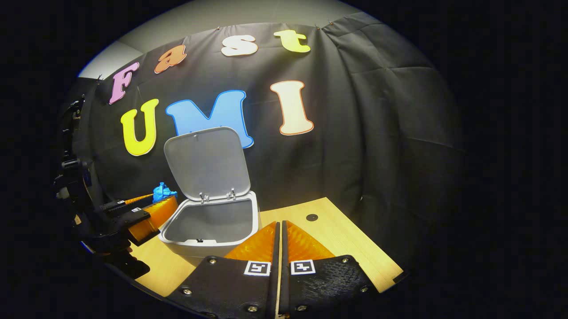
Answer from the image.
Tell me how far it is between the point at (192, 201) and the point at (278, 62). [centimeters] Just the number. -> 72.6
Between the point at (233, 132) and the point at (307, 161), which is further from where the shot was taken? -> point at (307, 161)
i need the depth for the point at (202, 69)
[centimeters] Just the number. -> 43.3
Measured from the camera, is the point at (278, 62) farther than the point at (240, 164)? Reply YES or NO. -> YES
